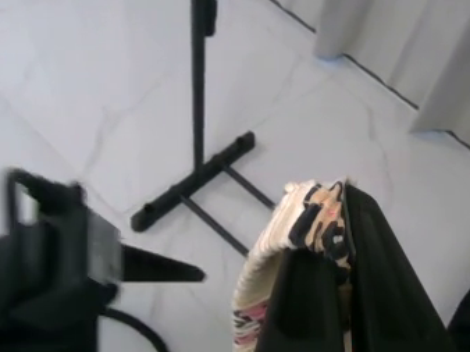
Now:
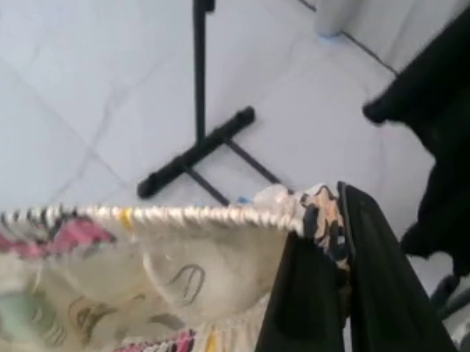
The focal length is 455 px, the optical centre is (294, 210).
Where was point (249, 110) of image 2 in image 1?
[249, 135]
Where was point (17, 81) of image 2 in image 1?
[5, 107]
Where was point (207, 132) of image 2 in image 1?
[206, 159]
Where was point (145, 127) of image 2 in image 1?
[140, 154]
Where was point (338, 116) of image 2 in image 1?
[342, 140]
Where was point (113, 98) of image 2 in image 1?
[106, 124]
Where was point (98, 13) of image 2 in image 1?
[91, 35]
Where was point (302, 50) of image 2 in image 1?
[303, 73]
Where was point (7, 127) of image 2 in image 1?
out of view
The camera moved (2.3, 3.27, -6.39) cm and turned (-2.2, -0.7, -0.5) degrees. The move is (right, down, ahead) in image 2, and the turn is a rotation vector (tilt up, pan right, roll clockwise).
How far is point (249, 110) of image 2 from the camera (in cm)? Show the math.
Same point in image 1: (249, 135)
Lens distortion: small
Without the rotation = (249, 135) rotated by (2.2, 0.7, 0.5) degrees = (255, 117)
Shift in y = 117 - 110 = 7 px, too small to triangulate
Estimated depth: about 126.7 cm
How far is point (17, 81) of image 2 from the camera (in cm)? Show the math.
Same point in image 1: (5, 107)
Lens distortion: small
Without the rotation = (5, 107) rotated by (2.2, 0.7, 0.5) degrees = (11, 87)
Shift in x = 11 - 17 = -6 px, too small to triangulate
Estimated depth: about 121.7 cm
